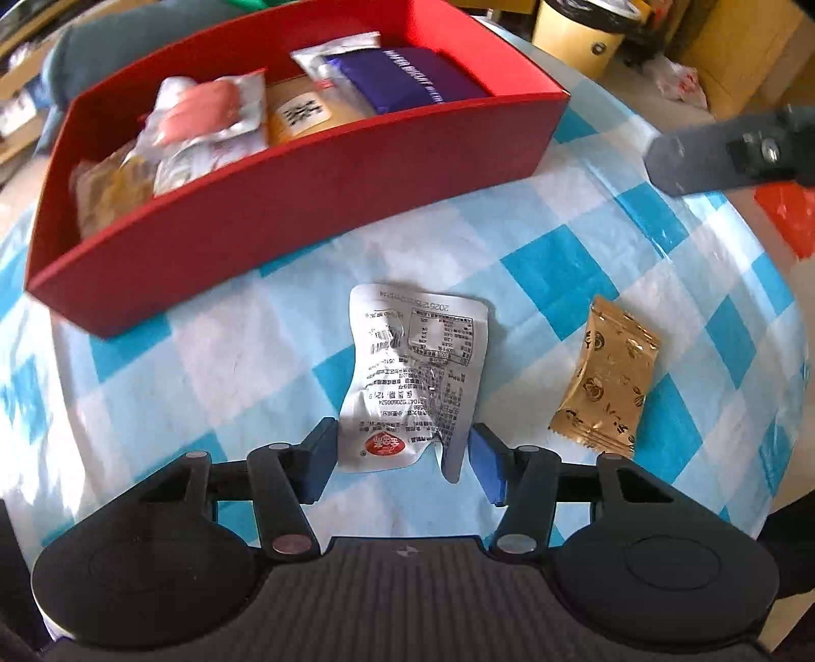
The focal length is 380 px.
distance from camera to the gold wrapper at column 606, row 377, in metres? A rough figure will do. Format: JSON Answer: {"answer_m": 0.17}
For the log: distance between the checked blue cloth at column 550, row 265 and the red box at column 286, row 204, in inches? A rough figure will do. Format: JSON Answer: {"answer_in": 6}
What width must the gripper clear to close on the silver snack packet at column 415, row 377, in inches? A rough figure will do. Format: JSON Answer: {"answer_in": 2}
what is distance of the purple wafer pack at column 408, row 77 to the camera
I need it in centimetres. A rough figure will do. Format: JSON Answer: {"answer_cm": 19}
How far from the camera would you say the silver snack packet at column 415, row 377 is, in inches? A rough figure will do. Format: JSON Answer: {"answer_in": 6}
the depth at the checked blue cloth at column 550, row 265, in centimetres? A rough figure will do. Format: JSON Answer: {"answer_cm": 20}
